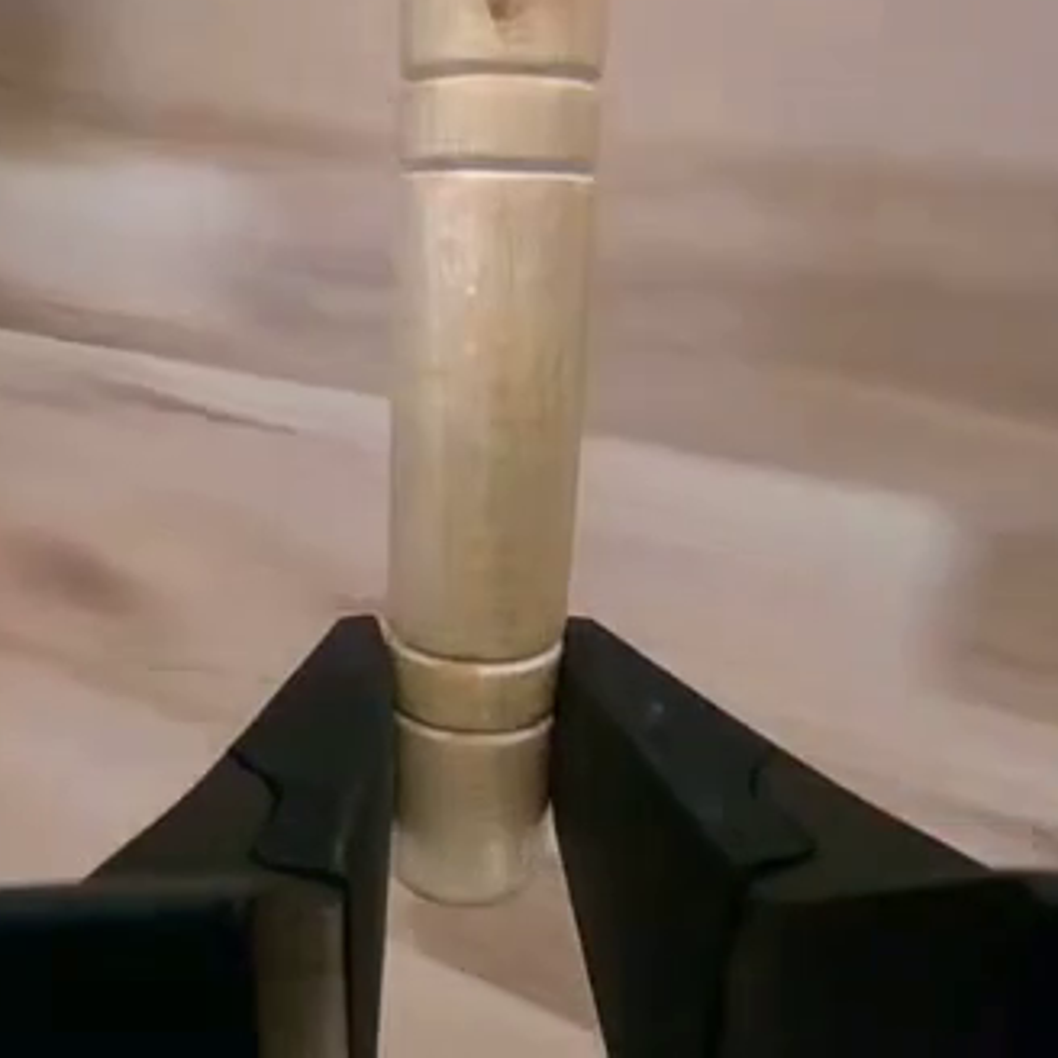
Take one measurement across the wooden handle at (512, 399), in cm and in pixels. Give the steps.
Actual size ~ 1.5 cm
Edge pixels: (396, 396), (583, 401)
Size in the image = sqrt((583 - 396)**2 + (401 - 396)**2) = 187 px
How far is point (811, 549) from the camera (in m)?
0.19
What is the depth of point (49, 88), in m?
0.26
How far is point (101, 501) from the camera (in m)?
0.28
